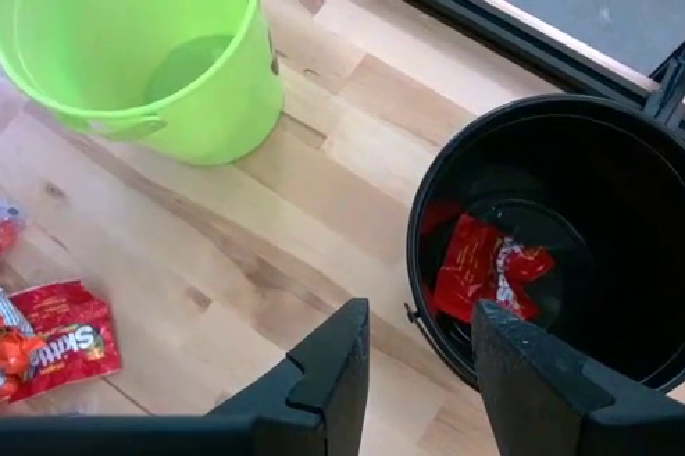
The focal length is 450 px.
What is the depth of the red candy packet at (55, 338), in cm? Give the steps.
Actual span ≈ 7.1 cm
Edges: (43, 287), (66, 383)
Span in pixels = √((66 − 43)² + (383 − 287)²) = 99 px
Distance = focal length × actual span ÷ span in pixels = 450 × 7.1 ÷ 99 = 32.3 cm
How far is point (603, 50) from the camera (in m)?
1.243
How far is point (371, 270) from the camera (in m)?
0.319
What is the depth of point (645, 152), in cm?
22.3
